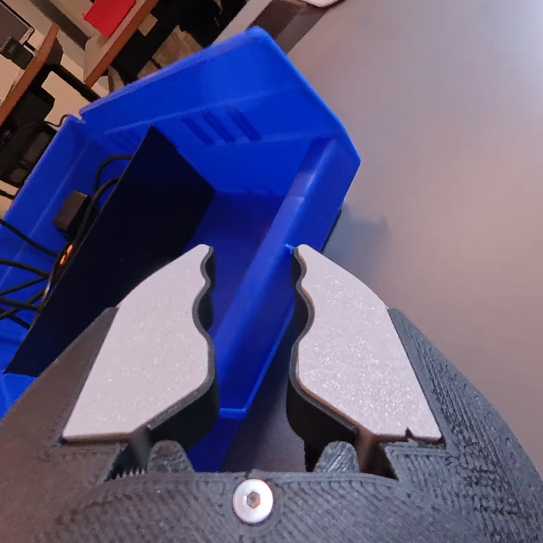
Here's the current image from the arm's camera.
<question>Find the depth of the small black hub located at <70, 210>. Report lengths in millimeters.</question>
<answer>The small black hub located at <70, 210> sits about 292 mm away.</answer>
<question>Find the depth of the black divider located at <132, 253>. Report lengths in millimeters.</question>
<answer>The black divider located at <132, 253> sits about 243 mm away.</answer>
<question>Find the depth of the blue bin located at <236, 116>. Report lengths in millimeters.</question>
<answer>The blue bin located at <236, 116> sits about 182 mm away.</answer>
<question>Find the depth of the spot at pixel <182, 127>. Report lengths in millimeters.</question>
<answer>The spot at pixel <182, 127> sits about 219 mm away.</answer>
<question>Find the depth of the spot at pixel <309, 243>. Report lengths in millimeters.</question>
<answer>The spot at pixel <309, 243> sits about 157 mm away.</answer>
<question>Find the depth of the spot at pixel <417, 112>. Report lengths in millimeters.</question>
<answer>The spot at pixel <417, 112> sits about 203 mm away.</answer>
